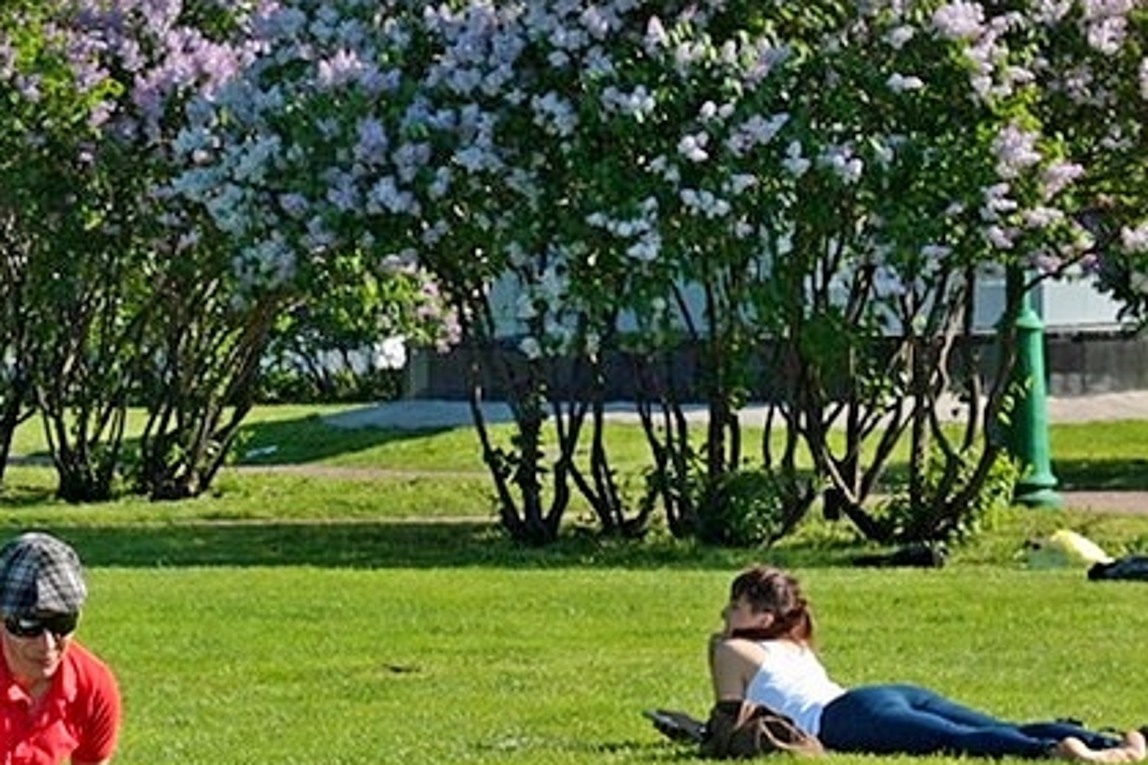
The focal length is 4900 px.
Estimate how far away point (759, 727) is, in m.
15.438
